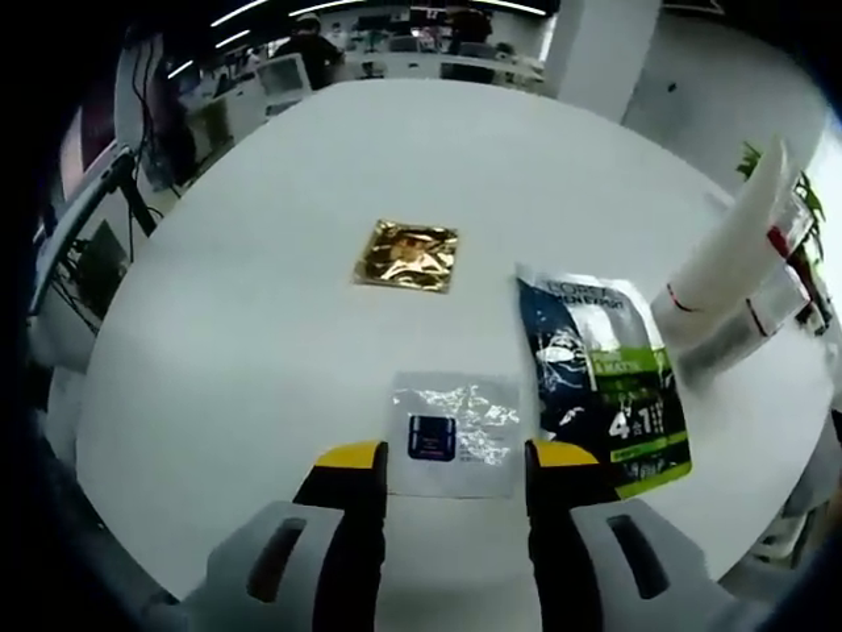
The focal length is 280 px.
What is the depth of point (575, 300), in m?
0.18
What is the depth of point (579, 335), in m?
0.16
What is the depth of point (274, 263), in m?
0.17
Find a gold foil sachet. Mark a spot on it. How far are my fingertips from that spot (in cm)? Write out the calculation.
Where the fingertips would meet: pixel (442, 431), depth ≈ 12.4 cm
Gold foil sachet: pixel (404, 256), depth ≈ 18.7 cm
Ahead = object depth - fingertip depth = 18.7 - 12.4 = 6.3 cm
Right of the fingertips ≈ -2.8 cm
Down from the fingertips ≈ -9.7 cm
Total distance = √(ahead² + right² + down²) = √(6.3² + (-2.8)² + (-9.7)²) = 11.9 cm
